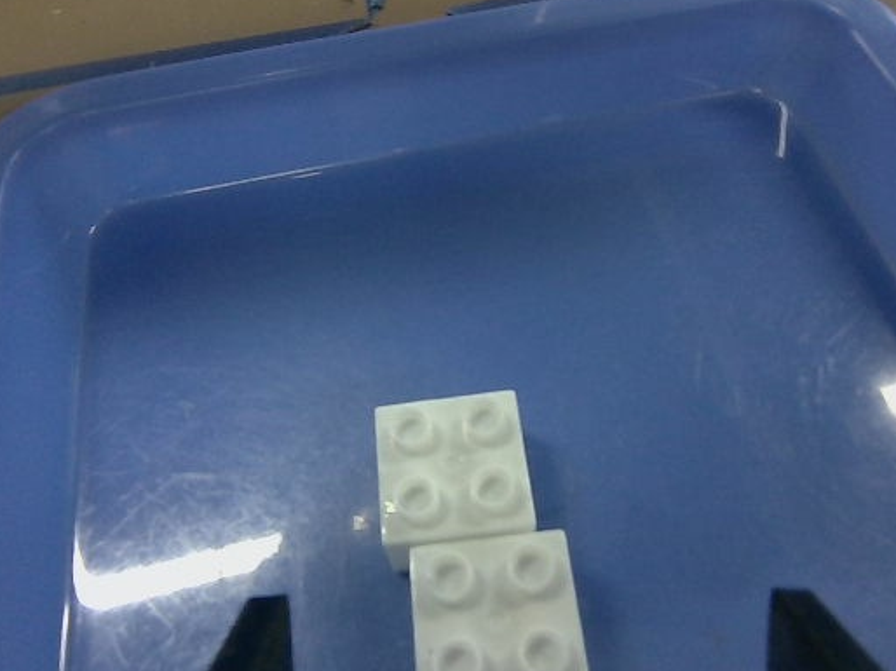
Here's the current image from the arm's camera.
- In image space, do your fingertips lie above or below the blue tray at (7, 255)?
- Below.
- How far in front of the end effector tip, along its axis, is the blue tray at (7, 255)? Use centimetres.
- 5.9 centimetres.
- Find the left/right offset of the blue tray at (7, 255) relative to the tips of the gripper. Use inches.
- Left 5.2 inches.
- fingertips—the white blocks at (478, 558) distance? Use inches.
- 0.6 inches.
